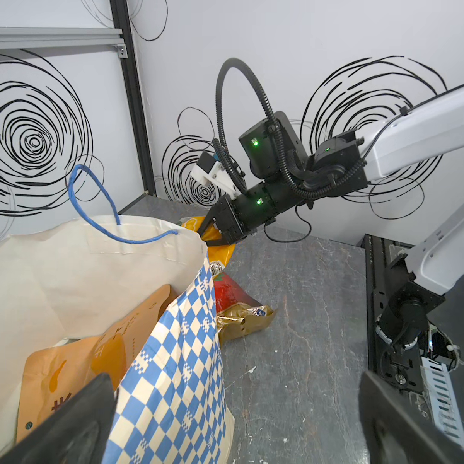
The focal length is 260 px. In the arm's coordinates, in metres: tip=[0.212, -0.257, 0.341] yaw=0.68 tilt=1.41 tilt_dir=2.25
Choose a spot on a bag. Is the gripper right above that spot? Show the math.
Bag: at (53, 284)
Where the gripper would land: below the picture
Gap right in the picture ≈ -0.229 m
Gap up in the picture ≈ 0.190 m
Picture right, in the arm's axes = (cos(yaw), sin(yaw)) = (cos(0.68), sin(0.68)) = (0.778, 0.629)
Picture up, in the arm's axes = (-sin(yaw), cos(yaw)) = (-0.629, 0.778)
Move = gap right × picture right + gap up × picture up = -0.229 × (0.778, 0.629) + 0.190 × (-0.629, 0.778) = (-0.298, 0.004) m
Goal = tip + move = (0.212, -0.257) + (-0.298, 0.004) = (-0.086, -0.253) m
Length of the move = √((-0.298)² + 0.004²) = 0.298 m
Lined up (within 0.02 m)? 0.298 ≥ 0.02, so no
